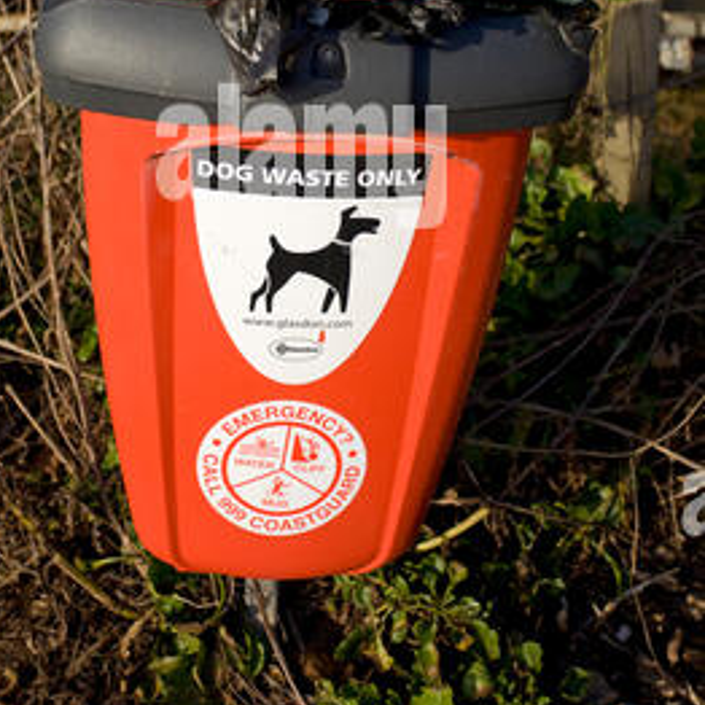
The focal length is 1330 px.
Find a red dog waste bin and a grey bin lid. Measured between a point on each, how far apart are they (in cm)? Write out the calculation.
Red dog waste bin: at (286, 256), depth ≈ 103.7 cm
Grey bin lid: at (332, 68), depth ≈ 96.5 cm
Offset across the image ≈ 14.4 cm
Depth offset = 103.7 - 96.5 = 7.2 cm
Distance = √(offset across the image² + depth offset²) = √(14.4² + 7.2²) = 16.1 cm
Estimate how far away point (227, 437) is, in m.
1.126
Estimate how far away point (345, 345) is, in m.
1.088
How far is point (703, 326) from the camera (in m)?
1.820
